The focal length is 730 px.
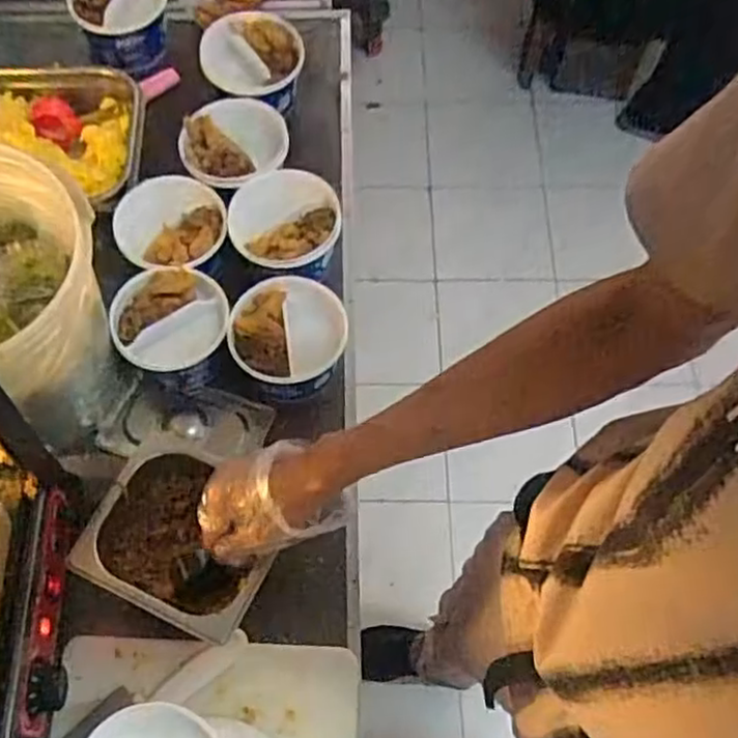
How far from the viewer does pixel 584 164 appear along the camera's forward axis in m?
2.047

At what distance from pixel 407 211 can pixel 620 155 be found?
537mm

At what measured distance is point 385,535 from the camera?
149.1cm

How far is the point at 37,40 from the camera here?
1162 millimetres

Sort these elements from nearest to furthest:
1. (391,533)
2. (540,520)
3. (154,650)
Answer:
1. (540,520)
2. (154,650)
3. (391,533)

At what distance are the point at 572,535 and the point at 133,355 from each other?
504mm

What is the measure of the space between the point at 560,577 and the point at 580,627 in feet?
0.167

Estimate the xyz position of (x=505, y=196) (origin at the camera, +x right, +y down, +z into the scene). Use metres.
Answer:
(0.355, -0.433, 2.166)

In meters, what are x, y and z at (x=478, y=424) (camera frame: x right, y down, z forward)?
(0.080, 0.048, 0.567)

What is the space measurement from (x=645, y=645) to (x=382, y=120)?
1.936 m

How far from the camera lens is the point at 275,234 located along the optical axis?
871mm

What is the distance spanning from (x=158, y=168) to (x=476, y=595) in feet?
2.146

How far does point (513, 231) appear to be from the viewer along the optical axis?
7.098ft

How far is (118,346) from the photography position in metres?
0.790

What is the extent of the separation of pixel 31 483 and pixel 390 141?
5.567ft

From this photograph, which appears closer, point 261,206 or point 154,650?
point 154,650

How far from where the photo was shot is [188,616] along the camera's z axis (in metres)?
0.617

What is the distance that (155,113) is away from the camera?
1016mm

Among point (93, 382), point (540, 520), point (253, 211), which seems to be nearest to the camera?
point (540, 520)

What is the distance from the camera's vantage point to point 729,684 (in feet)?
1.082

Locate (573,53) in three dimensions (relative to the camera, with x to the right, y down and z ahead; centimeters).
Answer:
(54.2, -82.0, 228.8)

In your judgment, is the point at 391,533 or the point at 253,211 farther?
the point at 391,533
